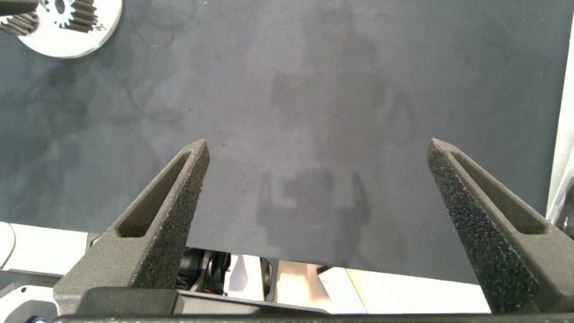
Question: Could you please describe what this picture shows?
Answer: A gripper's two dark, speckled jaws are open above a dark, flat surface with faint shadows on it, with a round white object carrying gear-like parts in the top left corner and some clutter beyond the surface's lower edge.

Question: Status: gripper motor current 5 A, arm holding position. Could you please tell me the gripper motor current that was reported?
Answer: 5 A

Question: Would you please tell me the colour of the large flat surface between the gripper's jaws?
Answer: Dark grey

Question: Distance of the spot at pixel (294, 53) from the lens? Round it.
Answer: Around 13 inches.

